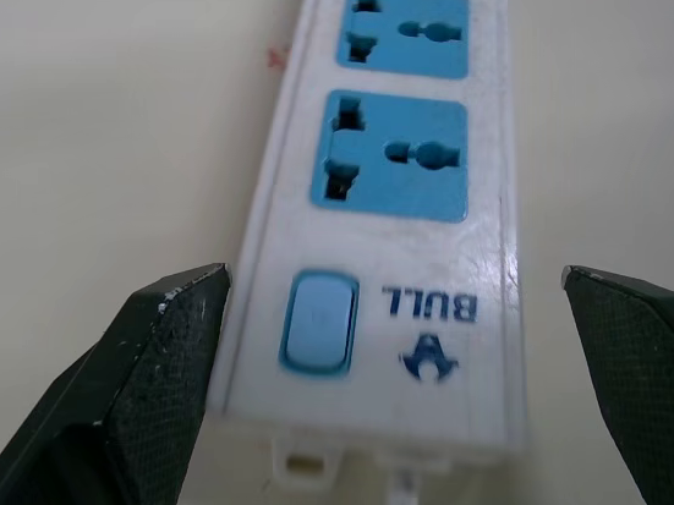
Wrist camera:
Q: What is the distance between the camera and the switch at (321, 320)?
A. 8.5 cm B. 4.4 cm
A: A. 8.5 cm
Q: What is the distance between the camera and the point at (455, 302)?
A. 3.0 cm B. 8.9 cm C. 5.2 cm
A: B. 8.9 cm
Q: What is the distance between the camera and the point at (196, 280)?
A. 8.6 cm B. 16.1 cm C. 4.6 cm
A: A. 8.6 cm
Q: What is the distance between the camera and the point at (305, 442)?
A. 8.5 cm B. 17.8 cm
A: A. 8.5 cm
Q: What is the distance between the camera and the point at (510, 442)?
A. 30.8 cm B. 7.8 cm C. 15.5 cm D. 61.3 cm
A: B. 7.8 cm
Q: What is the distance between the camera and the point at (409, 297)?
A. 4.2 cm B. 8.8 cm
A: B. 8.8 cm
